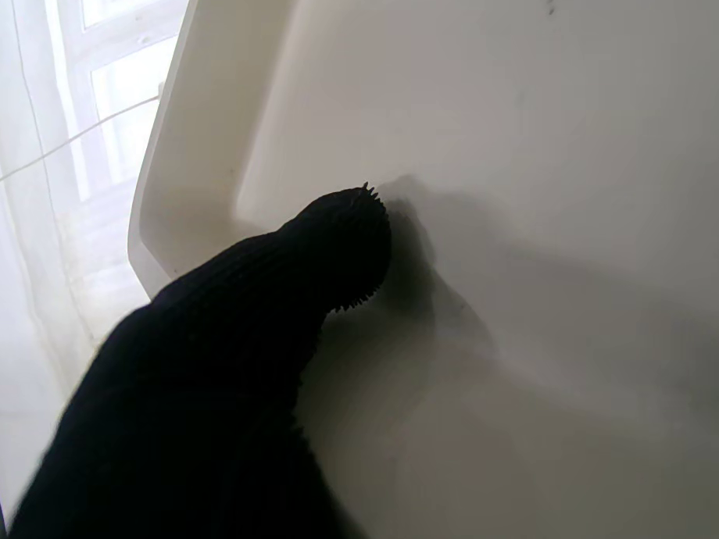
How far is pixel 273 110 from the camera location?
0.164 m

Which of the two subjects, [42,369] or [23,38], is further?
[42,369]

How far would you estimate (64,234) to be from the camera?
48.6cm

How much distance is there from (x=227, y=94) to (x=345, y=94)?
0.175 ft

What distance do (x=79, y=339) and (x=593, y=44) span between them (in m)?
0.578

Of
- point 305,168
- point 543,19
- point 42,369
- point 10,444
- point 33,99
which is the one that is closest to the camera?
point 543,19

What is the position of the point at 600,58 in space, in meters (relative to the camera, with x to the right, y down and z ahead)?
(0.048, -0.042, 0.086)

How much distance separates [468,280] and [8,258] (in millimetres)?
649

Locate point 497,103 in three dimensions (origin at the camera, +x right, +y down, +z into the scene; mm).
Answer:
(32, -39, 101)

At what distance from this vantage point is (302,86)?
0.498 feet

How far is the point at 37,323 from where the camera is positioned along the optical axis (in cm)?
53.0

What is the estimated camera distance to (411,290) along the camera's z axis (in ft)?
0.367

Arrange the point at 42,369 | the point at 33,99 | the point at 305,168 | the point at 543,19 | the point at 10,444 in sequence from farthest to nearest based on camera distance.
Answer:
the point at 10,444, the point at 42,369, the point at 33,99, the point at 305,168, the point at 543,19

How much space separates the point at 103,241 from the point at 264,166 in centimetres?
38.1

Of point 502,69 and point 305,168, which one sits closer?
point 502,69

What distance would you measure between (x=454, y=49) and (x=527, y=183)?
1.61 inches

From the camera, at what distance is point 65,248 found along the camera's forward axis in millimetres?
488

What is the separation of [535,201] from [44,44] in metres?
0.610

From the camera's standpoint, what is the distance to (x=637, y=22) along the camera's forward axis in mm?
82

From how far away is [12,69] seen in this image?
0.504 metres

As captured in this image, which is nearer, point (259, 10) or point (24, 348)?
point (259, 10)

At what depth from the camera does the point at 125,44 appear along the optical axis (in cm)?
44.2

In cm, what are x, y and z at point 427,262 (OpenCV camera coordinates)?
(1.7, -0.2, 11.0)
